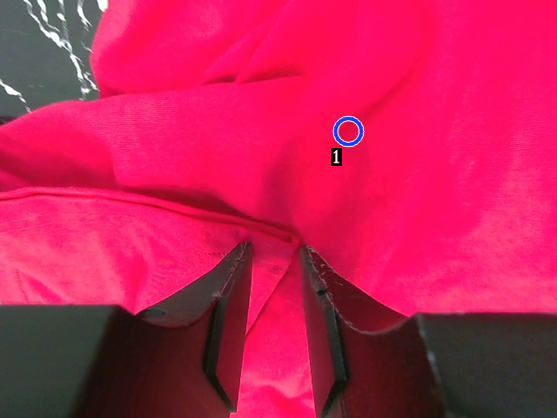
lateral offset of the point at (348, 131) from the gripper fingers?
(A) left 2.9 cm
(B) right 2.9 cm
(B)
